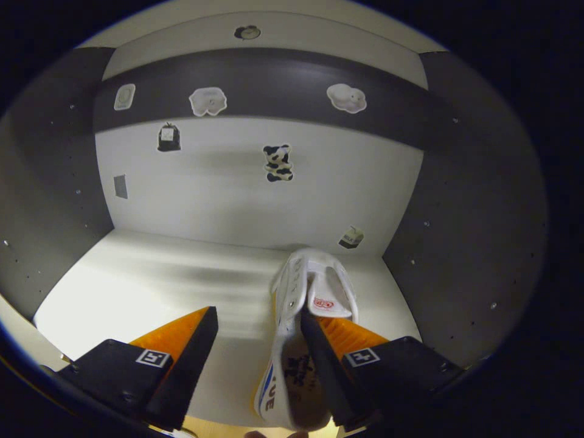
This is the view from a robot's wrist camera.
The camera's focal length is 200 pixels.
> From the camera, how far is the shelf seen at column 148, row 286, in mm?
181 mm
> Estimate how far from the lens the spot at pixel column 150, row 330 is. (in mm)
130 mm
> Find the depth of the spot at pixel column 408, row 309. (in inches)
8.4 in
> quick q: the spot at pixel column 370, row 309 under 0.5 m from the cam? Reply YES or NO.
YES
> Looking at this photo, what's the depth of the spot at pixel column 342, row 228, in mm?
292 mm
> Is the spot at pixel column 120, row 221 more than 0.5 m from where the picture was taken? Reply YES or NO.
NO
